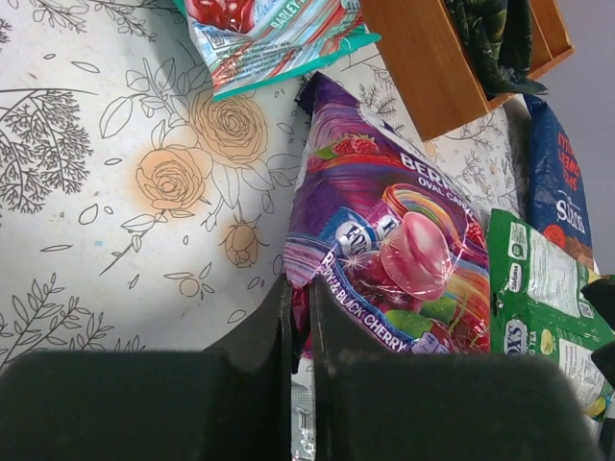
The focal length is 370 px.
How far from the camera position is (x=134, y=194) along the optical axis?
14.1 centimetres

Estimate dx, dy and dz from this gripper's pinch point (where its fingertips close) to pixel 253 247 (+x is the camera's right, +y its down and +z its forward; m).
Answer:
(-0.021, -0.013, 0.018)

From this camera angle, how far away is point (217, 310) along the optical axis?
0.15m

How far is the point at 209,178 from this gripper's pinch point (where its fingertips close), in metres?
0.06

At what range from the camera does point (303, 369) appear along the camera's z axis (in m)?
0.17

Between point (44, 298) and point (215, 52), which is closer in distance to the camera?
point (44, 298)

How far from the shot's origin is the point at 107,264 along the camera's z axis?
0.429 feet

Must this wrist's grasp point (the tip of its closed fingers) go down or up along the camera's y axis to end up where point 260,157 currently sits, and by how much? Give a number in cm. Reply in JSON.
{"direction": "up", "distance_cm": 5.6}

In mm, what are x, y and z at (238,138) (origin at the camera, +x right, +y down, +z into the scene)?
(-33, -45, 174)

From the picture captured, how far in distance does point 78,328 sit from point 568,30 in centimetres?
53.8

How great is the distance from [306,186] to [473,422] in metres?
0.13

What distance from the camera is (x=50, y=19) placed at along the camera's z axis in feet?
0.44

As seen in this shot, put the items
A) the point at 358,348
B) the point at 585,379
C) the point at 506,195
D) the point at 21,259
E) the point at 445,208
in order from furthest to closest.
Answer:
the point at 506,195, the point at 585,379, the point at 445,208, the point at 21,259, the point at 358,348

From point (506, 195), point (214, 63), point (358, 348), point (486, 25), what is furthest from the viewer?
point (506, 195)

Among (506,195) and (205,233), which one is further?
(506,195)

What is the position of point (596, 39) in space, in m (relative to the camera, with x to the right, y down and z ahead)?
(0.313, -0.214, 0.404)

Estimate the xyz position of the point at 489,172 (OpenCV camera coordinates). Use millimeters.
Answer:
(155, -55, 321)

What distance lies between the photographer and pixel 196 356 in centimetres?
3.4

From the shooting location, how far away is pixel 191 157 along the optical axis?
158mm

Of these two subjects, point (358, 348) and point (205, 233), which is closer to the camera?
point (358, 348)

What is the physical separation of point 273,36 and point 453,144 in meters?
0.19

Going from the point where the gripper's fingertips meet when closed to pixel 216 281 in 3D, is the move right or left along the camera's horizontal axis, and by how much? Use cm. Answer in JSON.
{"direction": "left", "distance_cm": 3.5}

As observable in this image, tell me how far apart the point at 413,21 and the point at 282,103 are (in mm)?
110

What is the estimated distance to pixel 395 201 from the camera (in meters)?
0.15

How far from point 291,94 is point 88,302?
139 millimetres

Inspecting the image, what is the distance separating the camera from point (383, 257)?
0.481 feet

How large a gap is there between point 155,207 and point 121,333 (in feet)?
0.16
